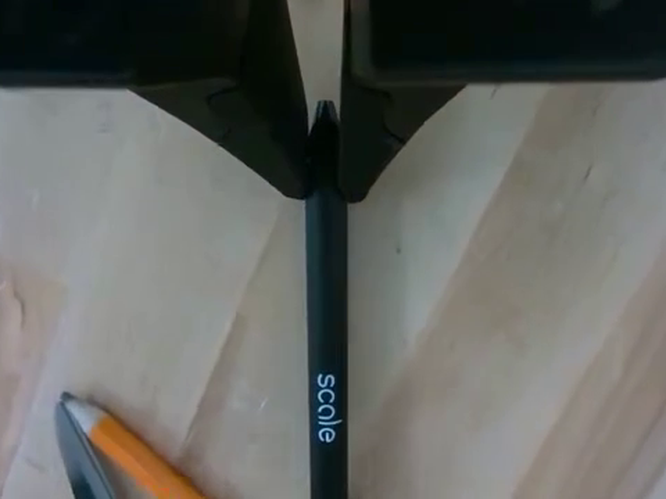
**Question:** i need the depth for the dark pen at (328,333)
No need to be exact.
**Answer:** Approx. 0.10 metres.

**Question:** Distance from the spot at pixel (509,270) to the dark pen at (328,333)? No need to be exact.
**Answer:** Approx. 0.04 metres.

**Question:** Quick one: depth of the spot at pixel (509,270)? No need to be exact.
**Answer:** Approx. 0.10 metres.

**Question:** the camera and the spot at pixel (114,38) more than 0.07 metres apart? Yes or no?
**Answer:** No.

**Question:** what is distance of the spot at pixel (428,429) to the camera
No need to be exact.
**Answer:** Approx. 0.10 metres.

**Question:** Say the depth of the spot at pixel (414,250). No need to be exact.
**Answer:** Approx. 0.10 metres.

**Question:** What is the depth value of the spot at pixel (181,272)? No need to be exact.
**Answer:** Approx. 0.10 metres.

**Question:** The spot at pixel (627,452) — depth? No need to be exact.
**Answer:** Approx. 0.10 metres.

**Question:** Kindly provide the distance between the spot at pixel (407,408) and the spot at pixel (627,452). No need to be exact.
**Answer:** Approx. 0.05 metres.

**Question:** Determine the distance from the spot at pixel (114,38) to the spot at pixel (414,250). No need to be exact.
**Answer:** Approx. 0.07 metres.

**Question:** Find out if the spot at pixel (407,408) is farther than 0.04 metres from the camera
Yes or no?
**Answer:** Yes.

